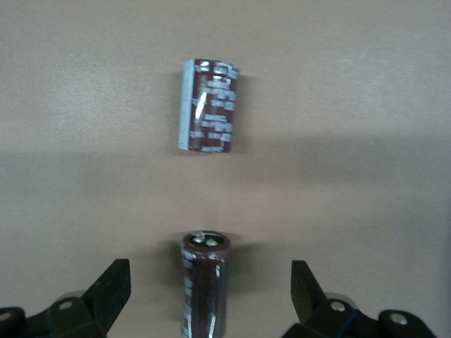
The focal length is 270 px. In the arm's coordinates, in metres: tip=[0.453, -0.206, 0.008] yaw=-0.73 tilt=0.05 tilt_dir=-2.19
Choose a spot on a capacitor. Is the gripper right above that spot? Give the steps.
Capacitor: pixel (206, 249)
Where the gripper would land: (210, 275)
Gap right in the picture ≈ -0.002 m
Gap up in the picture ≈ 0.019 m
Picture right, in the arm's axes = (cos(yaw), sin(yaw)) = (cos(-0.73), sin(-0.73)) = (0.745, -0.667)
Picture up, in the arm's axes = (-sin(yaw), cos(yaw)) = (0.667, 0.745)
Move = gap right * picture right + gap up * picture up = -0.002 * (0.745, -0.667) + 0.019 * (0.667, 0.745) = (0.011, 0.015) m
Goal = tip + move = (0.453, -0.206) + (0.011, 0.015) = (0.464, -0.191) m
Length of the move = sqrt(0.011^2 + 0.015^2) = 0.019 m
Lined up (within 0.02 m)? 0.019 < 0.02, so yes
